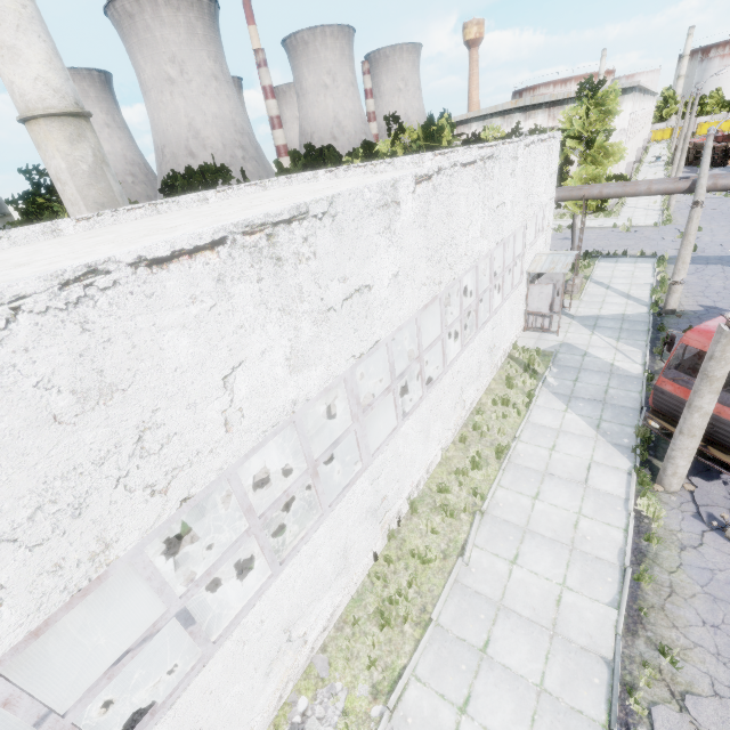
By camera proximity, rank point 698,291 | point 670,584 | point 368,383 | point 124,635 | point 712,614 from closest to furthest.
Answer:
point 712,614 < point 670,584 < point 124,635 < point 368,383 < point 698,291

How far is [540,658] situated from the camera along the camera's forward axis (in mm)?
6727

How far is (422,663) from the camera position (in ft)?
22.8

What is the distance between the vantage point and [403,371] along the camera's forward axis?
847 centimetres

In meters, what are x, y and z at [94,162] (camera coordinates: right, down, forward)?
(-13.43, -10.04, 18.09)

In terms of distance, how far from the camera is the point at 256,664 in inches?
233

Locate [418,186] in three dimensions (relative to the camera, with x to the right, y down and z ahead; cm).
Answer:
(107, -362, 739)

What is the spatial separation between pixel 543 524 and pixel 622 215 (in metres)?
36.3

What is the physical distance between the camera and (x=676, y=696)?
19.8 ft

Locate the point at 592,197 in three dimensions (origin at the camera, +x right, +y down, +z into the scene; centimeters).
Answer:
(1111, -816, 1783)

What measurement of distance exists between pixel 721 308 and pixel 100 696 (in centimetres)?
2505

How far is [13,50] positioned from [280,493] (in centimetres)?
2266

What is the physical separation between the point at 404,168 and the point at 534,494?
1915cm

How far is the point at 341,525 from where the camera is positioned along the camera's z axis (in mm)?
7301

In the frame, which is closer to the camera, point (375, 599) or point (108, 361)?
point (108, 361)

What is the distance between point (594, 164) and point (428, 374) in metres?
16.8

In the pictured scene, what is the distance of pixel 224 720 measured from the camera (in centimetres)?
555

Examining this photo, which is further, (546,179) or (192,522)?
(546,179)

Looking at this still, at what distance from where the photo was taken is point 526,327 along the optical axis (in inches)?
682

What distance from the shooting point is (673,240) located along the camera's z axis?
25.4m

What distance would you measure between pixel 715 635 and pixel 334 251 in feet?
31.5

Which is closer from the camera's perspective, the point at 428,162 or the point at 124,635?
the point at 124,635

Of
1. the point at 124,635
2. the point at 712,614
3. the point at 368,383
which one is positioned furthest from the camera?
the point at 368,383
